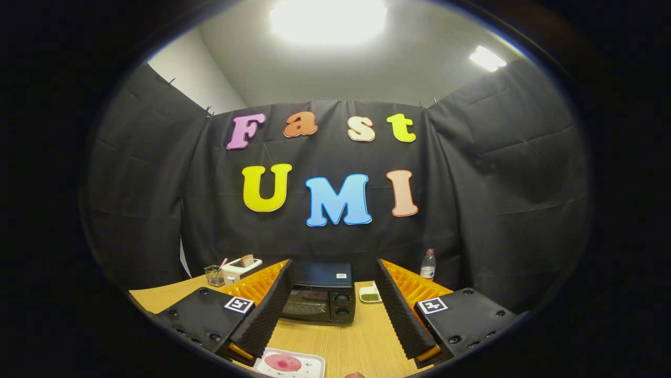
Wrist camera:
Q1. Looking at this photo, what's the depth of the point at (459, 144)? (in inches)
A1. 30 in

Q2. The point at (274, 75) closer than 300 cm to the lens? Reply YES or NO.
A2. YES

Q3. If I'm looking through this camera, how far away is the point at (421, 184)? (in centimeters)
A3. 91 cm

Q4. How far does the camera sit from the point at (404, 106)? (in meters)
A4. 1.07 m

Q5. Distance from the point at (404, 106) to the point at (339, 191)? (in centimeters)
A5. 92 cm

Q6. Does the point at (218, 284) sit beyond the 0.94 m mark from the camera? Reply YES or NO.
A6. NO

